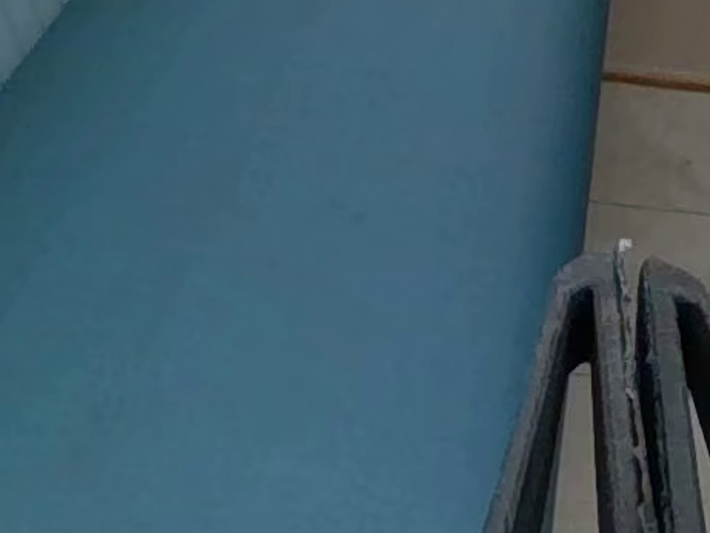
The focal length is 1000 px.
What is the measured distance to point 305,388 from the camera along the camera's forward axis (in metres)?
0.586

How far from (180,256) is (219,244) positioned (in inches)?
1.00

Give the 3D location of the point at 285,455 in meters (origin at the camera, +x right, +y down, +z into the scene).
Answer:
(-0.035, 0.104, 0.557)

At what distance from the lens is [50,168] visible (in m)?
0.759

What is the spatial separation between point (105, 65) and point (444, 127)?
0.286 m

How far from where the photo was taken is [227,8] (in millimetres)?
895

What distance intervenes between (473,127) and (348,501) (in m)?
0.324

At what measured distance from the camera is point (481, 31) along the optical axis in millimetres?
835

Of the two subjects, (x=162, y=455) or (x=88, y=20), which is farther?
(x=88, y=20)

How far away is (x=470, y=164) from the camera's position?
2.335ft

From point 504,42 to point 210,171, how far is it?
26.5 cm

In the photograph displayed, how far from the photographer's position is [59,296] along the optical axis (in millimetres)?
663

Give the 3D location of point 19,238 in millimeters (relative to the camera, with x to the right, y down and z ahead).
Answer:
(-216, -17, 710)

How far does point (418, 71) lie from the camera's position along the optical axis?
79.9cm

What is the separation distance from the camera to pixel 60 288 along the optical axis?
2.191 ft

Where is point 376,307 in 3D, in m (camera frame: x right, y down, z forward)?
(0.016, 0.026, 0.624)

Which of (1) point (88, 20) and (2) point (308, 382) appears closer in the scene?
(2) point (308, 382)

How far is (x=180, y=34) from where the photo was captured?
87.0 centimetres

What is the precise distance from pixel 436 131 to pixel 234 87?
0.168 meters

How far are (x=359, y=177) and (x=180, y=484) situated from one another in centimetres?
25.8
